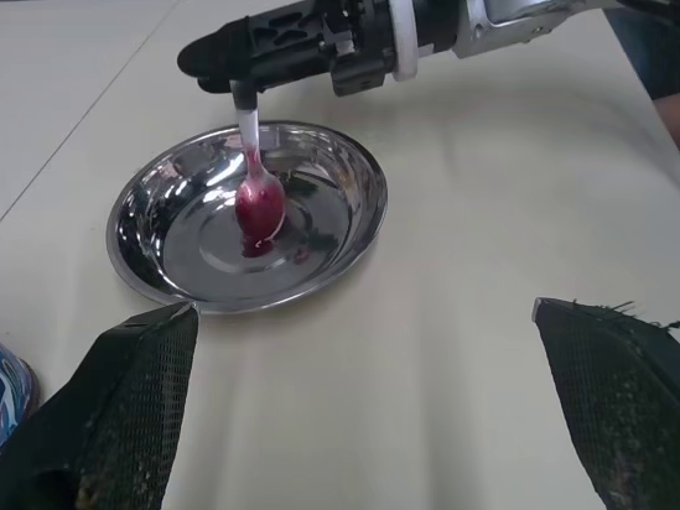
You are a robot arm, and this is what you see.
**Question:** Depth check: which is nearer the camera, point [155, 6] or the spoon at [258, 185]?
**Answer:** The spoon at [258, 185].

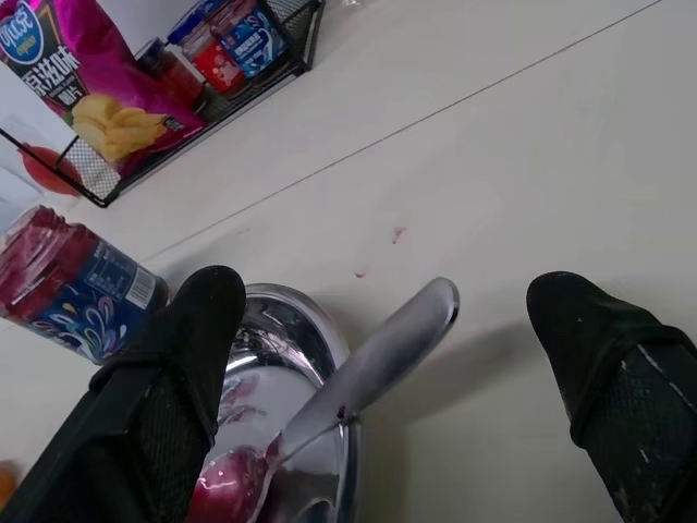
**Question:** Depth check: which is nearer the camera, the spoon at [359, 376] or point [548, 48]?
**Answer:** The spoon at [359, 376].

